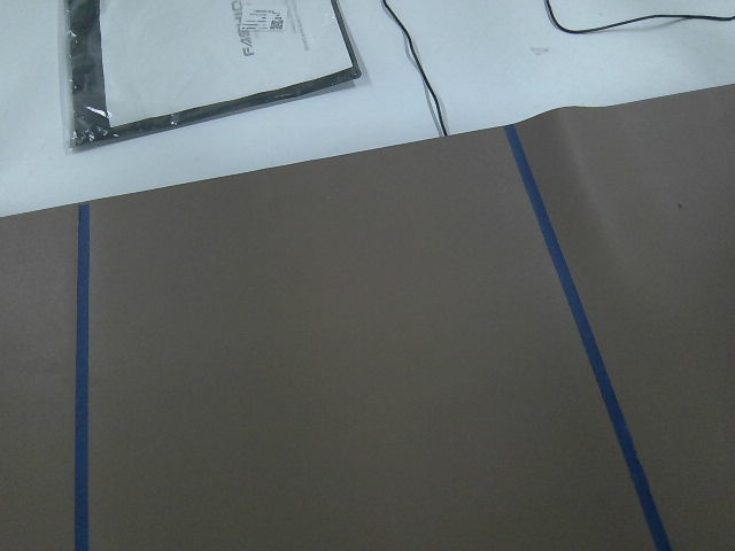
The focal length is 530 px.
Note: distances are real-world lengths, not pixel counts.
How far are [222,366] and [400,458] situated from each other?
0.498ft

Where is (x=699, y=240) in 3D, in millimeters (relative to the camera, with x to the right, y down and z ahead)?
(276, -32, 443)

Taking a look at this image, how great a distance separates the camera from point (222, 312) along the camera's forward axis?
43.0 centimetres

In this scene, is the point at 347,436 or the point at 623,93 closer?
the point at 347,436

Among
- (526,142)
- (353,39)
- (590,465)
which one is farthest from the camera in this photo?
(353,39)

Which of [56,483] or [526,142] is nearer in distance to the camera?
[56,483]

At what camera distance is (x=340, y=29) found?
2.021 ft

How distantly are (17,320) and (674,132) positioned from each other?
0.589m

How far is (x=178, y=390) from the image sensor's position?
40.7 centimetres

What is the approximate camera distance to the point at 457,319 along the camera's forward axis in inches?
16.66

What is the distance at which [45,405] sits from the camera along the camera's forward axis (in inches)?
15.96

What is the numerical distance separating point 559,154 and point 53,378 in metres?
0.461

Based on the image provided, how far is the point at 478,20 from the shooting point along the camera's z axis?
61.6cm

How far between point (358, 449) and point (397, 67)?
1.358 ft

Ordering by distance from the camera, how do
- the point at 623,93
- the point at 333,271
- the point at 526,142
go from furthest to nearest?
the point at 623,93 → the point at 526,142 → the point at 333,271

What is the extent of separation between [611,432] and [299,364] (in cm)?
23.5

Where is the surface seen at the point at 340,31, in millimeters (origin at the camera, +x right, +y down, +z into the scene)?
(-32, -284, 614)

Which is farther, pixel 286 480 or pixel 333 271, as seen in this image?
pixel 333 271

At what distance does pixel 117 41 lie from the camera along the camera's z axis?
617mm

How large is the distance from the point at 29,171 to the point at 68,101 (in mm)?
93

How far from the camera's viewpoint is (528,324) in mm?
420

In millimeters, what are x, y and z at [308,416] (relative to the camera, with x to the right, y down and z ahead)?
(-44, 102, 397)

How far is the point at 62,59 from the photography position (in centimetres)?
61.1
